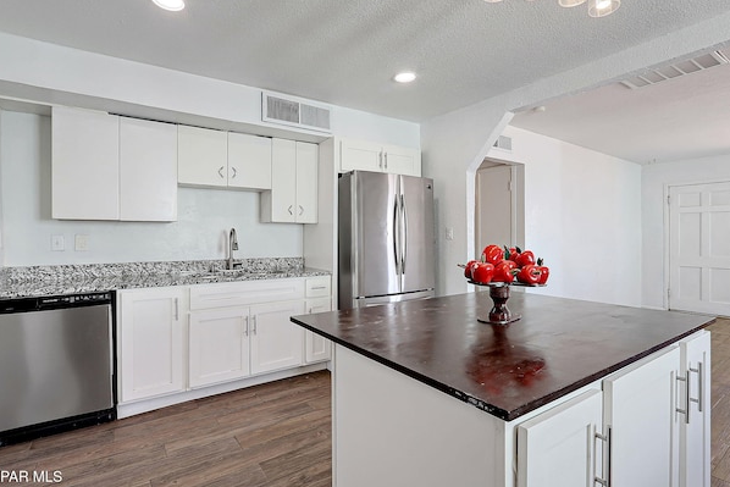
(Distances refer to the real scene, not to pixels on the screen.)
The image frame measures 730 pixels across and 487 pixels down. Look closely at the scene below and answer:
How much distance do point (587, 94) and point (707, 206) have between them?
4206 mm

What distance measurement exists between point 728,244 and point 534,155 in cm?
363

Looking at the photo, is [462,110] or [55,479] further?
[462,110]

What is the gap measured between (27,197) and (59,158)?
457mm

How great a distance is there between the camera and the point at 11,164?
2.75m

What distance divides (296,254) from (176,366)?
1507 millimetres

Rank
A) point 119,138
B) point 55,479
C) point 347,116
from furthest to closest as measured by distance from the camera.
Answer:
point 347,116, point 119,138, point 55,479

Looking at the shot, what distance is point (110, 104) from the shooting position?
2686mm

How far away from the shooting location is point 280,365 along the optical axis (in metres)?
3.23

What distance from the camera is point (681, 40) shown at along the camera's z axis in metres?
2.28

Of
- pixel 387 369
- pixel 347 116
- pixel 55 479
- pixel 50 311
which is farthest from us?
pixel 347 116

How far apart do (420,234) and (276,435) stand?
6.79 feet

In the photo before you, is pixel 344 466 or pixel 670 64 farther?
pixel 670 64

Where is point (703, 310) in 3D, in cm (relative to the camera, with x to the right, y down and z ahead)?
(520, 103, 602)

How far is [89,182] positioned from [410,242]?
2519mm

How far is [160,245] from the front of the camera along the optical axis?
3.25 m

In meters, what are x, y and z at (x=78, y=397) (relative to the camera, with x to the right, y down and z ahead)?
(-1.77, 0.95, 2.46)

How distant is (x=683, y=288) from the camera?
6.19 meters

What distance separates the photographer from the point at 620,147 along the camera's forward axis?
17.3 ft

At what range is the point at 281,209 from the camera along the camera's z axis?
354 cm

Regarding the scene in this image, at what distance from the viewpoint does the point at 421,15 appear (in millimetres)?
2140

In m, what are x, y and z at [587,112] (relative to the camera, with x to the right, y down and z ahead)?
(2.18, -1.28, 3.83)

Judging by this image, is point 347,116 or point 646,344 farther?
point 347,116
